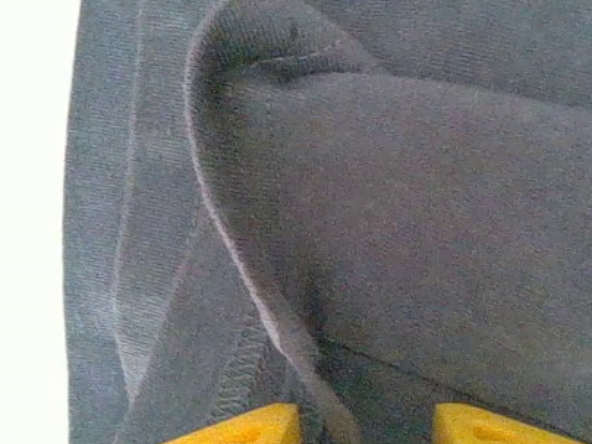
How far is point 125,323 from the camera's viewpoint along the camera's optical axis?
0.121 m

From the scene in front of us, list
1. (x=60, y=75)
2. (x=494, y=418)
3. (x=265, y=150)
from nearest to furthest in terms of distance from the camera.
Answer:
(x=494, y=418), (x=265, y=150), (x=60, y=75)

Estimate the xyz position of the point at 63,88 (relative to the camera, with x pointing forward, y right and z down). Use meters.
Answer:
(0.127, -0.049, -0.028)

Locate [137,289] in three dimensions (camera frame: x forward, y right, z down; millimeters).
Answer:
(119, -32, 13)

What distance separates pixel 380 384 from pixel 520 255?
0.109 ft

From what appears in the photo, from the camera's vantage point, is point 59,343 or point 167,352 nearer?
point 167,352

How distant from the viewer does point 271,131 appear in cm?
10.1

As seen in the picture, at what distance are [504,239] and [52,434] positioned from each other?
110 mm

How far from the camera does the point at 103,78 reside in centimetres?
12.4

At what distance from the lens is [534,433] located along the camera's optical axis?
0.076 m

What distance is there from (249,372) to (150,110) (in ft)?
0.183

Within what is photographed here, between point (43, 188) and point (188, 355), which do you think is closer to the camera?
point (188, 355)

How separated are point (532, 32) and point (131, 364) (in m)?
0.101

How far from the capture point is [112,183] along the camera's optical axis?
12.5cm

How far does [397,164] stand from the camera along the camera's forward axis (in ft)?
0.322

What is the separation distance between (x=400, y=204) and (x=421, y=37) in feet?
0.103

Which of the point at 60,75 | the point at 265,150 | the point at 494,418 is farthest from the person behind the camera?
the point at 60,75

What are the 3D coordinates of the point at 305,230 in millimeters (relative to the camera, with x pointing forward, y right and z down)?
(102, 2, 2)

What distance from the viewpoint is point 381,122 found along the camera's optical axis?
99mm

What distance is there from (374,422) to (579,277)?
4.3 cm

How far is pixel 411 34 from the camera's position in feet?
0.340

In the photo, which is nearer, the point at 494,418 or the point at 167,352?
the point at 494,418

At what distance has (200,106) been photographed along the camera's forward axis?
0.319 ft
